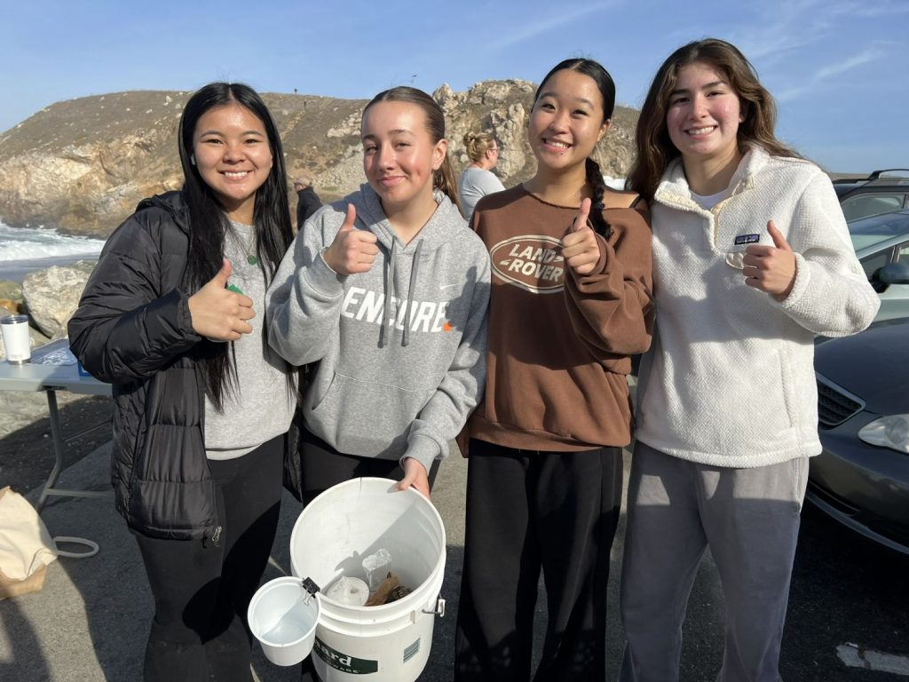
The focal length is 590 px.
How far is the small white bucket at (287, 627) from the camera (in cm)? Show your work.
Edges: (286, 576), (285, 667)
Real size ≈ 20.9 cm
Size in the image = √((286 - 285)² + (667 - 576)²) = 91 px
Depth = focal length × real size / size in the image = 590 × 20.9 / 91 = 135.5 cm
